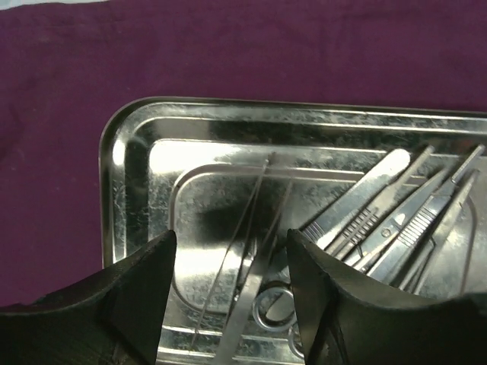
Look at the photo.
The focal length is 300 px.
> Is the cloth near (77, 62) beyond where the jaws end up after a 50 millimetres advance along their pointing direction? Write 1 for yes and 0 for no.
1
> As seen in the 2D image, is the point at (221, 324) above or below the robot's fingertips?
below
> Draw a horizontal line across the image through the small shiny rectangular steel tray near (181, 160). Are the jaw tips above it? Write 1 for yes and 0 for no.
0
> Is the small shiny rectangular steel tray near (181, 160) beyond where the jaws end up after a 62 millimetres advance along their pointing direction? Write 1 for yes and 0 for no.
0
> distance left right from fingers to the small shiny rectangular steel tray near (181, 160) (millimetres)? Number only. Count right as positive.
-29
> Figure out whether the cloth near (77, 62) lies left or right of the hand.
left
